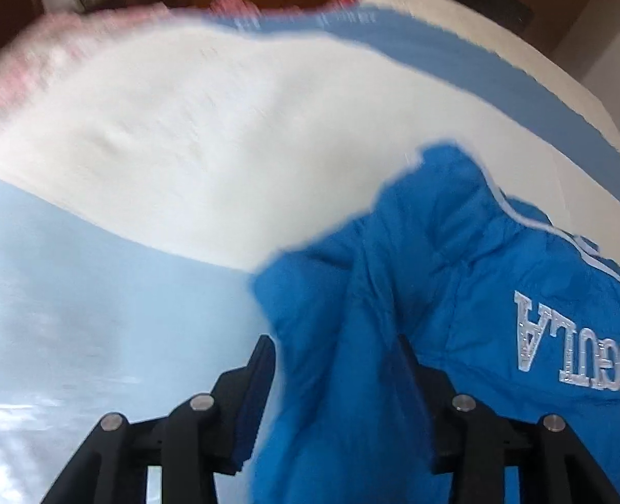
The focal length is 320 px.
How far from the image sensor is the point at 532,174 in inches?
12.57

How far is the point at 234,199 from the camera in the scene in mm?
229

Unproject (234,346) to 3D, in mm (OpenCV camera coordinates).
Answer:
(-47, 57, 184)

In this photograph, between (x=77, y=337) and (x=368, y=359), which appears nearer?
(x=368, y=359)

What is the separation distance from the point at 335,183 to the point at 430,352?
14.9 centimetres

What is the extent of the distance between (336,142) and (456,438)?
255 mm

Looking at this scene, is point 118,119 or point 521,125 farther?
point 521,125

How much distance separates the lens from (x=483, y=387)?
0.149m

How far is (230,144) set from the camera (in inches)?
10.05

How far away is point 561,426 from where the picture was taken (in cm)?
5.4

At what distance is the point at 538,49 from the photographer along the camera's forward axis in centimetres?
182.4

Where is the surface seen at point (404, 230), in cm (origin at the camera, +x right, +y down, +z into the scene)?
(5.3, -1.3, 17.1)

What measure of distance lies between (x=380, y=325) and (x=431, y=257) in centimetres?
6.1

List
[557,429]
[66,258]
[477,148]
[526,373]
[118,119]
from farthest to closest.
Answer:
[477,148], [118,119], [66,258], [526,373], [557,429]

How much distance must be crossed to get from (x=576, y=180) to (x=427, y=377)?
48.9cm

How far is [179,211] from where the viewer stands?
21.8 cm

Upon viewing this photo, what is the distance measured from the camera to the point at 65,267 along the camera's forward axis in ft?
0.630
